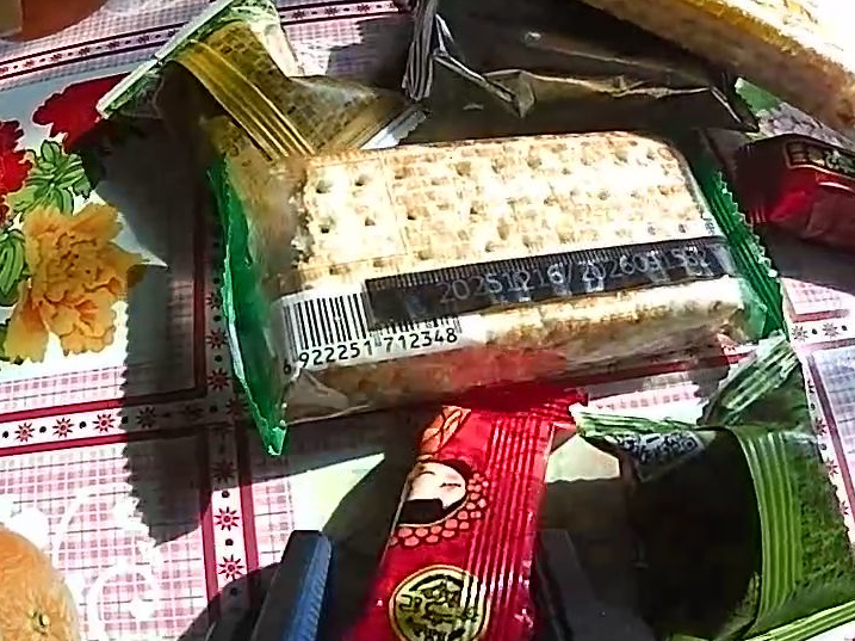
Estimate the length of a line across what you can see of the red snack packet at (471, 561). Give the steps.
Physical span ≈ 2.3 cm
Endpoints: (393, 524), (530, 589)
Span in pixels = sqrt((530 - 393)^2 + (589 - 524)^2) = 152 px
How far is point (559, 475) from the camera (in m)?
0.14
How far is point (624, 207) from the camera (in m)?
0.14
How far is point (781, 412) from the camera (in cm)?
11.7
